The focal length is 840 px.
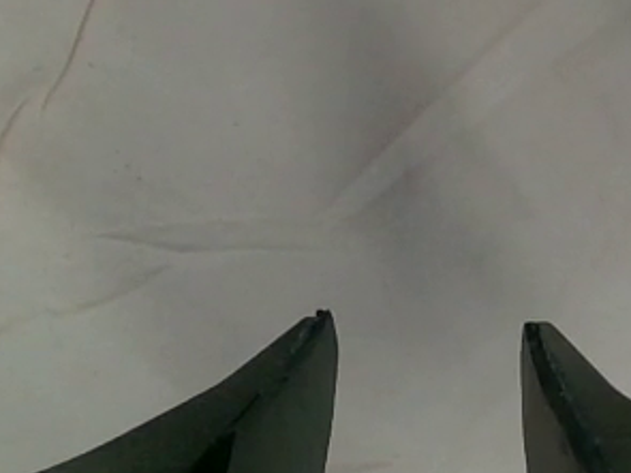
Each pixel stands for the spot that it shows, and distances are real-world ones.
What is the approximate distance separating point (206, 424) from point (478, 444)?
191 millimetres

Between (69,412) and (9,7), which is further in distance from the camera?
(69,412)

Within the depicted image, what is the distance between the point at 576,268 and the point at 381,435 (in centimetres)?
8.1

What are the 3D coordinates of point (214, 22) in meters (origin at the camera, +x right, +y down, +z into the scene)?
(-0.024, -0.052, 0.212)

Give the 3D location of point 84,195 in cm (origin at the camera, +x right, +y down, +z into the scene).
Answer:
(-5.9, -1.1, 22.9)

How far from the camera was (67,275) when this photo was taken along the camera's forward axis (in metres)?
0.238

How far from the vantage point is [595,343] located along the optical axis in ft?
0.841

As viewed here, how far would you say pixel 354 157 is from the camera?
22.8cm

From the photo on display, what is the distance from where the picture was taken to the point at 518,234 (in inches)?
9.44

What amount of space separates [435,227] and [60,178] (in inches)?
3.92

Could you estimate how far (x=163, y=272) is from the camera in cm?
23.9

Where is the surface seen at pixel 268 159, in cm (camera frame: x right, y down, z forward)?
(-1.2, -2.0, 22.7)

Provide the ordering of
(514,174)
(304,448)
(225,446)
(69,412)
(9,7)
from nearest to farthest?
(225,446)
(304,448)
(9,7)
(514,174)
(69,412)

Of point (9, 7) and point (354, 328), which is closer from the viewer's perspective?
point (9, 7)

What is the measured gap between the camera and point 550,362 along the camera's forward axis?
0.118 metres

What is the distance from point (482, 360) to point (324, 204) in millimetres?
72

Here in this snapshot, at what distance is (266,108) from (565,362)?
0.126 metres

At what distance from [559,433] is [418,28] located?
14.2 cm

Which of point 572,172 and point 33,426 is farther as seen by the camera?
point 33,426

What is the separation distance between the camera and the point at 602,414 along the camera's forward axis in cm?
9.5

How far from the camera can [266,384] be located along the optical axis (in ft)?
0.361

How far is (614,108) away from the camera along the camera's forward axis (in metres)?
0.225

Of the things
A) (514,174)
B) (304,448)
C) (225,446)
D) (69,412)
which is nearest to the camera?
(225,446)
